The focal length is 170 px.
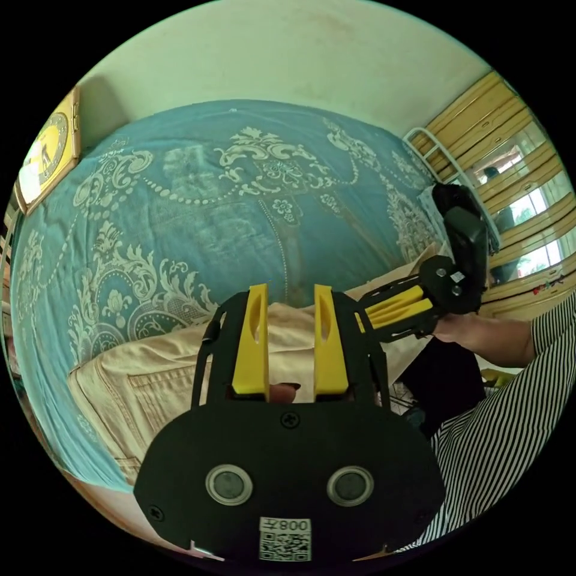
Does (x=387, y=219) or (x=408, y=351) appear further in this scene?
(x=387, y=219)

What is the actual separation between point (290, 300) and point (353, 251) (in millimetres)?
251

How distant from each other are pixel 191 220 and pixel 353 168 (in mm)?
692

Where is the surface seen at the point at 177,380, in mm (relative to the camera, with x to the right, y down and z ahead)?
(-221, 166, 254)

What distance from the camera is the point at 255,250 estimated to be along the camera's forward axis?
14.96 inches

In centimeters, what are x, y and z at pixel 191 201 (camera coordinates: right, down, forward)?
(-26.4, -24.2, 35.2)

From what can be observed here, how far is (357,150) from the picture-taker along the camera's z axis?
2.183ft

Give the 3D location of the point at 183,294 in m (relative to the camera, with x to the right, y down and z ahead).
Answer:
(-0.232, 0.001, 0.314)

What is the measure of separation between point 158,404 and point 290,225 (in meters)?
0.515

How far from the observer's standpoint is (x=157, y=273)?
301 mm

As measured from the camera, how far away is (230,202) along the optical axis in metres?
0.385

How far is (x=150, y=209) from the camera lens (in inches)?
12.34

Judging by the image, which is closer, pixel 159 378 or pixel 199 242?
pixel 159 378

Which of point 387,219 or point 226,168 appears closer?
point 226,168

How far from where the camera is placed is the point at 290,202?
17.33 inches

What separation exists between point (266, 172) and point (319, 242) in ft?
0.935

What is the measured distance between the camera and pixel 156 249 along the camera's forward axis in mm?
307

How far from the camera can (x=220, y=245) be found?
0.357 m

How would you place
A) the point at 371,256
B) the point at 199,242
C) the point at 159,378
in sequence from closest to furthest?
1. the point at 159,378
2. the point at 199,242
3. the point at 371,256

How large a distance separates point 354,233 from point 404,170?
37.69 inches

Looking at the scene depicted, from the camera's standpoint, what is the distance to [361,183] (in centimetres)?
57.7

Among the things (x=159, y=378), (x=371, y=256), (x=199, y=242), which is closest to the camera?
(x=159, y=378)

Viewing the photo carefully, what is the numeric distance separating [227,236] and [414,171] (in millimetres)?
1548
